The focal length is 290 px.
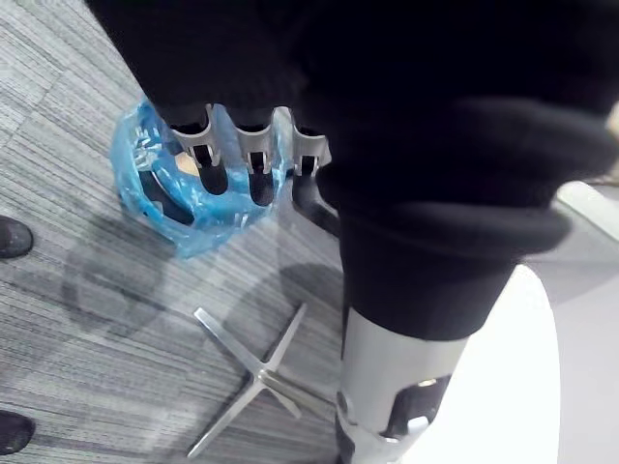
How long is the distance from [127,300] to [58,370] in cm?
14.9

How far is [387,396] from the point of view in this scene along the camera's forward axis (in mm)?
90

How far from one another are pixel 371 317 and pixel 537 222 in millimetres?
42

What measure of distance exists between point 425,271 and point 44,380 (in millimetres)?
683

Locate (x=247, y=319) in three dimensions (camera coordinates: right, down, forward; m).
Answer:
(-0.174, 0.195, 0.735)

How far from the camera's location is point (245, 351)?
0.689 meters

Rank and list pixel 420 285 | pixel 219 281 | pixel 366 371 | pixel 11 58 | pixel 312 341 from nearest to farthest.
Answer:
pixel 420 285, pixel 366 371, pixel 11 58, pixel 219 281, pixel 312 341

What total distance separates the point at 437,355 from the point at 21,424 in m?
0.698

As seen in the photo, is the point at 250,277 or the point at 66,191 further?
the point at 250,277

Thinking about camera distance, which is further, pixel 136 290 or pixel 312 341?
pixel 312 341

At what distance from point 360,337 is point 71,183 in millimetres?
622

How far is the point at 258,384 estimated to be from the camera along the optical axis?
27.35 inches

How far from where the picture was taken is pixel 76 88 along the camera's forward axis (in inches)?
19.94

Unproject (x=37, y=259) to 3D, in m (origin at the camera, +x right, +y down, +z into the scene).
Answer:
(-0.460, 0.029, 0.483)

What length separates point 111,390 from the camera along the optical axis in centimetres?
55.4

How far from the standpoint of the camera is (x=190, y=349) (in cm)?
64.7

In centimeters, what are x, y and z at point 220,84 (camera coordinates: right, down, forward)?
(-2.2, -3.6, 6.8)

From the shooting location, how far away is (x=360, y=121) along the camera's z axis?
5.6cm

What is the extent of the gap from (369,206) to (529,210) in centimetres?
3.0

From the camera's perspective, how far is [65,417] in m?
0.509

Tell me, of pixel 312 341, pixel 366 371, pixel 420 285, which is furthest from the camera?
pixel 312 341

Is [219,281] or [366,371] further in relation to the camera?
[219,281]

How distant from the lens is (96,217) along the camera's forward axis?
1.745 feet
